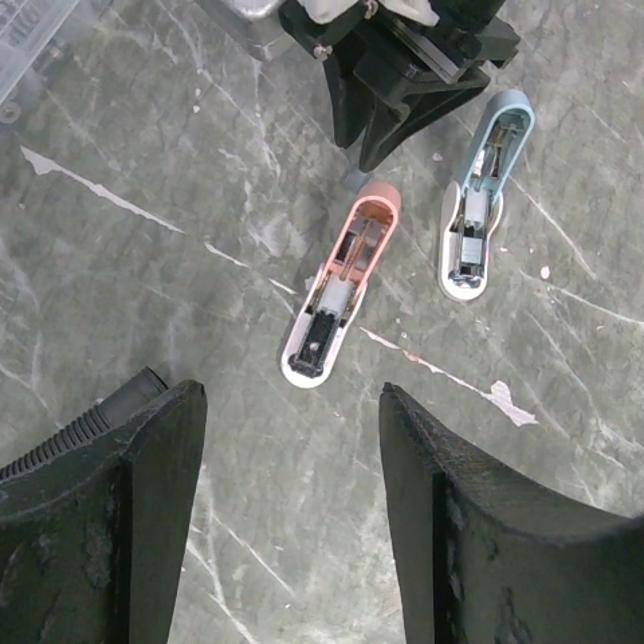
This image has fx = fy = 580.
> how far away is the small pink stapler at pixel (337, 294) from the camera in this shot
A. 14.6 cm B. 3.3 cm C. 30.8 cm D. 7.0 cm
C
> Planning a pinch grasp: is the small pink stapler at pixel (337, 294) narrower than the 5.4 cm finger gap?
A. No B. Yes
B
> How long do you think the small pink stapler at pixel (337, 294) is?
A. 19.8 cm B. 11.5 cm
B
